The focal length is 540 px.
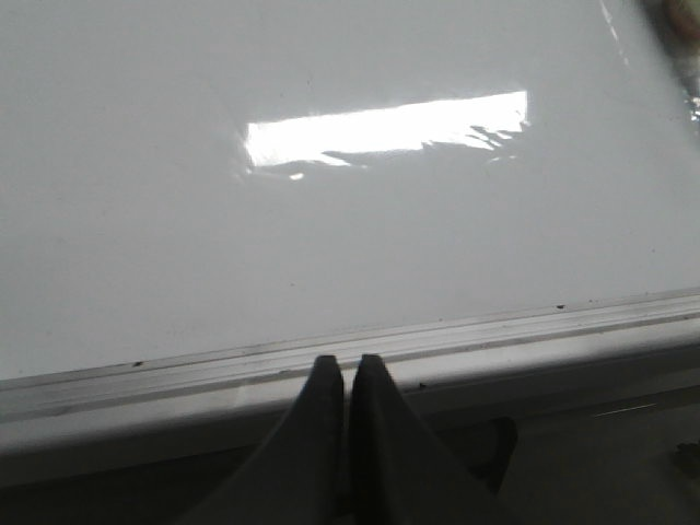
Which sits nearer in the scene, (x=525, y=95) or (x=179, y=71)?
(x=179, y=71)

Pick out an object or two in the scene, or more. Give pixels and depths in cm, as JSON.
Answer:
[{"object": "edge strip", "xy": [492, 329], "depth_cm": 18.7}]

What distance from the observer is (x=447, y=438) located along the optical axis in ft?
0.80

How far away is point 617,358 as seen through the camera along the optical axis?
193 millimetres

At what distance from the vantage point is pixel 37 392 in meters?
0.16

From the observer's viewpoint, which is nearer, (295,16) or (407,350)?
(407,350)

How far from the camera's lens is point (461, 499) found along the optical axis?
6.6cm

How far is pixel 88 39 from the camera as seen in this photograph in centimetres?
19.1

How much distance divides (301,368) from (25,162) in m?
0.11

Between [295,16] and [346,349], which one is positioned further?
[295,16]

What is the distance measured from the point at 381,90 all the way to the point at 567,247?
91 millimetres

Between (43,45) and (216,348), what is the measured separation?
12.0cm

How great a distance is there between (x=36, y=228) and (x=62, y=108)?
0.04m

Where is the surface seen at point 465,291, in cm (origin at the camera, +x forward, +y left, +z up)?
(19.1, -4.1, -1.8)

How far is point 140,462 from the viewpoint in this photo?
175 millimetres

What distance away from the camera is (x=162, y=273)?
6.87 inches

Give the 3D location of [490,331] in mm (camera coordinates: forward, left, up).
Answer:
(186, -48, -31)

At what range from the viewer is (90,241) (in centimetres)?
17.3
